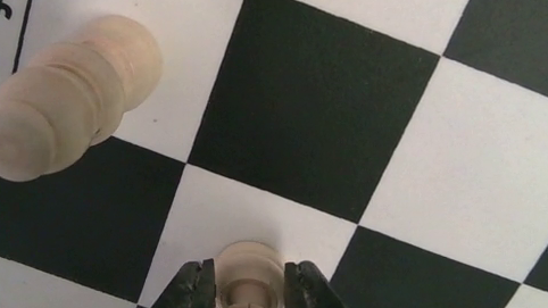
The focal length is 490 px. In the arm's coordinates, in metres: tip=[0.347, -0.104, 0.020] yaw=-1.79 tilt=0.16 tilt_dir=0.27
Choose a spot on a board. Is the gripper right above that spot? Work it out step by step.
Board: pixel (302, 100)
Going straight down, the gripper lands at: (249, 288)
Error right in the image: about 0.010 m
Error up in the image: about 0.035 m
Image right, in the arm's axes = (cos(yaw), sin(yaw)) = (cos(-1.79), sin(-1.79)) = (-0.217, -0.976)
Image up, in the arm's axes = (-sin(yaw), cos(yaw)) = (0.976, -0.217)
Move = error right * image right + error up * image up = 0.010 * (-0.217, -0.976) + 0.035 * (0.976, -0.217) = (0.032, -0.017) m
Target = tip + move = (0.347, -0.104) + (0.032, -0.017) = (0.379, -0.121) m
Distance to move = sqrt(0.032^2 + (-0.017)^2) = 0.036 m
Lined up (within 0.02 m)? 0.036 >= 0.02, so no
